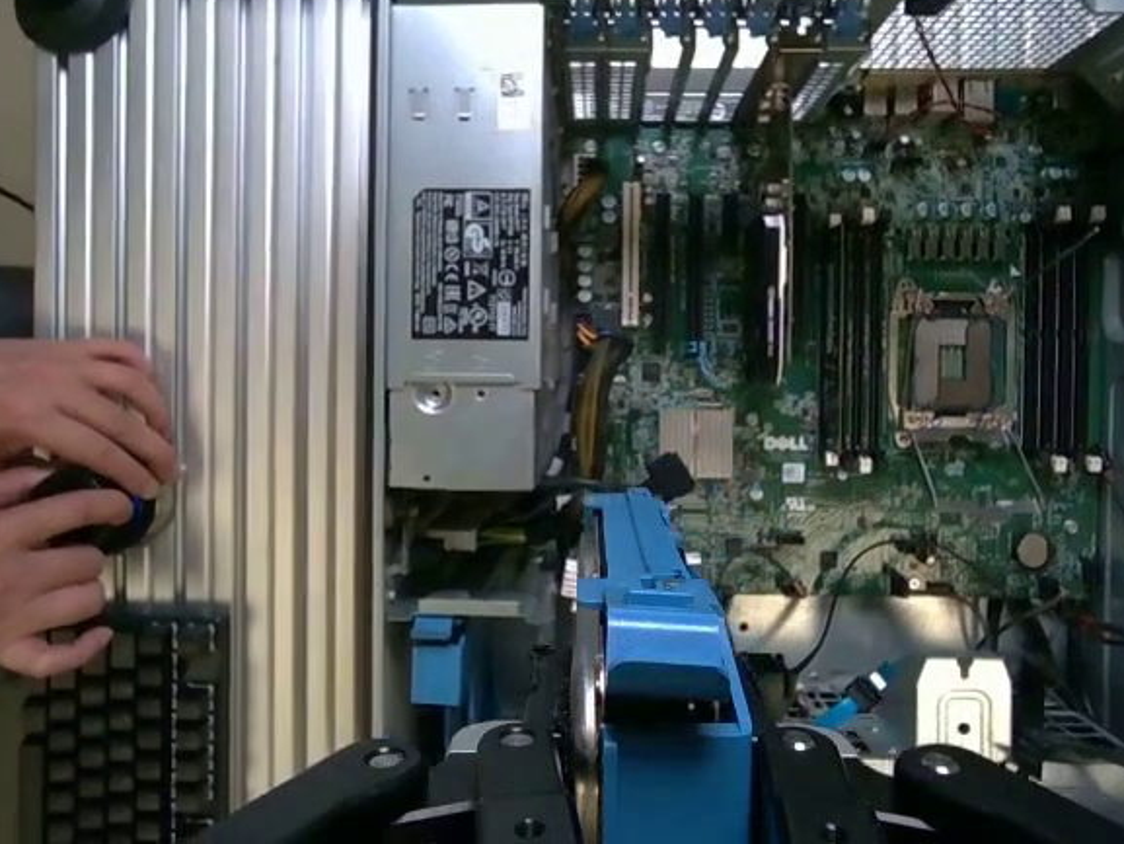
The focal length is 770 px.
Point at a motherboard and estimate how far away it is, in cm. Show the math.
Pixel: (852, 297)
Opposite edges: (833, 109), (853, 590)
Size in the image = √((853 − 833)² + (590 − 109)²) = 481 px
True size ≈ 29.7 cm
Distance from the camera = focal length × true size / size in the image = 770 × 29.7 / 481 = 47.5 cm
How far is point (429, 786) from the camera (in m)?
0.10
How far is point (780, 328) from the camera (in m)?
0.40
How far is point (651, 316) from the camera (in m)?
0.47
